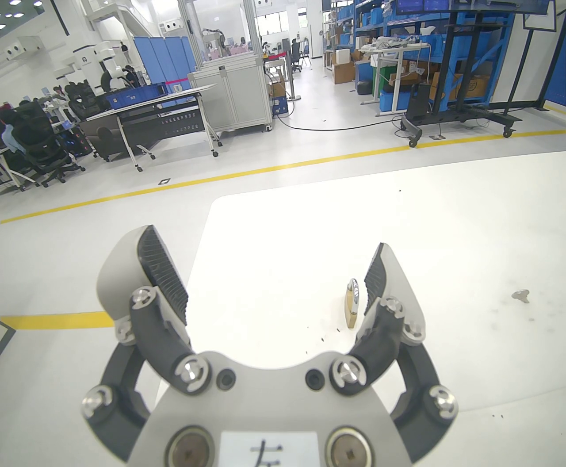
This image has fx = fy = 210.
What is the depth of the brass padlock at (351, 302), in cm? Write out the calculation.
True span ≈ 6.4 cm
Opposite edges: (350, 328), (353, 278)
Span in pixels = √((353 - 350)² + (328 - 278)²) = 50 px
Depth = focal length × true span / span in pixels = 210 × 6.4 / 50 = 26.9 cm
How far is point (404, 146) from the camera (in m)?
2.00
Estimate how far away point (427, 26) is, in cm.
223.6
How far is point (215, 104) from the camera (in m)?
2.57
